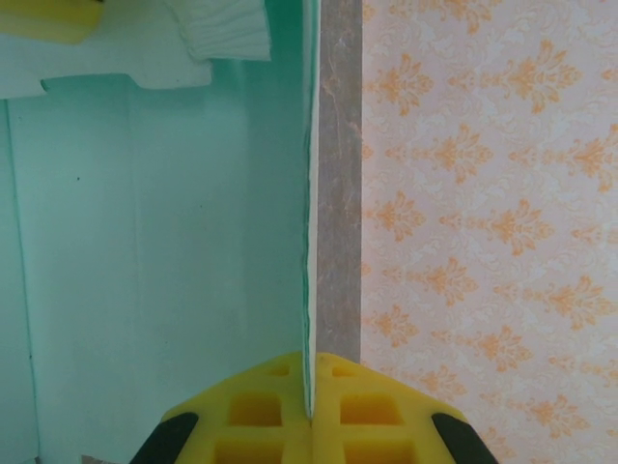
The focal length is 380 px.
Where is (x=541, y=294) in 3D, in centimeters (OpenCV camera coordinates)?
(23.8, 6.8, 39.0)

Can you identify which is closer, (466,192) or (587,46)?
(587,46)

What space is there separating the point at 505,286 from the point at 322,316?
0.205 m

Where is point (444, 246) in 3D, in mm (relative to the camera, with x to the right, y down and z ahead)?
(146, 19, 419)

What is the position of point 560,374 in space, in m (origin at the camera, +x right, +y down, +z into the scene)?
(0.269, 0.158, 0.405)

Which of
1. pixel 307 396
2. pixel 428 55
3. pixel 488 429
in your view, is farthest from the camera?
pixel 488 429

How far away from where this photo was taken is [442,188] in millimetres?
402

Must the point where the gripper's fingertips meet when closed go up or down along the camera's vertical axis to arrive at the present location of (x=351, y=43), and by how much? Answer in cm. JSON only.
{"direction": "up", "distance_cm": 20.6}

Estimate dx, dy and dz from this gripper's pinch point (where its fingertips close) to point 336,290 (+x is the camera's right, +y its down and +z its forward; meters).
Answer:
(0.023, 0.027, 0.288)

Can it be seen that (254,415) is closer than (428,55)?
Yes

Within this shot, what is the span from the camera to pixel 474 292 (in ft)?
1.377

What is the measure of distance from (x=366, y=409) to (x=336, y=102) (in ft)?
0.979

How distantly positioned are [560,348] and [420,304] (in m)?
0.149

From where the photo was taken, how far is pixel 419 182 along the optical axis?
410 mm

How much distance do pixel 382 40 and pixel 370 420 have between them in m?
0.392

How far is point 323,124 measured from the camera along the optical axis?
0.314 m

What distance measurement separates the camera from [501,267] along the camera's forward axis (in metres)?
0.399

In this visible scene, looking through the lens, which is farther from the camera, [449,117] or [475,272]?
[475,272]

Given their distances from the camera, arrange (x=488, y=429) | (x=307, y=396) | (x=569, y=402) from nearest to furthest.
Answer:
(x=307, y=396) → (x=569, y=402) → (x=488, y=429)

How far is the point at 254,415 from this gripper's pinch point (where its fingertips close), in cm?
2.4

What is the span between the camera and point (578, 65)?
0.322 metres

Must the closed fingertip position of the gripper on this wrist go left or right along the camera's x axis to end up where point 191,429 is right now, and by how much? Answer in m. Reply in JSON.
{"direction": "left", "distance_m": 0.020}

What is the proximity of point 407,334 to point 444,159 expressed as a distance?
0.727 feet

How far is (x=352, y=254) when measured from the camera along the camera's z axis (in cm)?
41.3

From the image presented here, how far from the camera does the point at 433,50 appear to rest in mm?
367

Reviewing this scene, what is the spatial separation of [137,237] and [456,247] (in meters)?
0.348

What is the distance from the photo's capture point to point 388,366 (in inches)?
19.59
